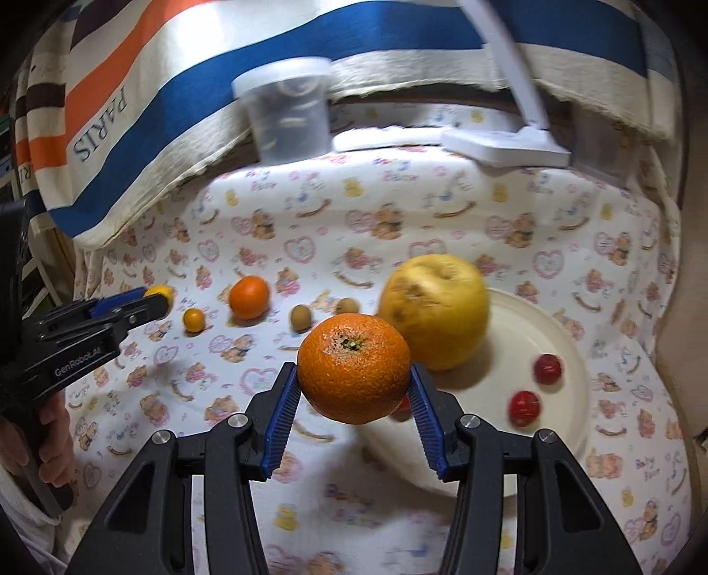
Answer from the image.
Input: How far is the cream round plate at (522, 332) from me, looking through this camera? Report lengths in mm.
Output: 215 mm
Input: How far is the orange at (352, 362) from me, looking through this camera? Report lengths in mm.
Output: 100 mm
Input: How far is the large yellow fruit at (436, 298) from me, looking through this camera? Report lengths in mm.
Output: 165 mm
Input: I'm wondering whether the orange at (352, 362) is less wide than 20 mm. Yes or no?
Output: No
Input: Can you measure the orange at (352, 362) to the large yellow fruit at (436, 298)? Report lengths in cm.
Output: 8.7 cm
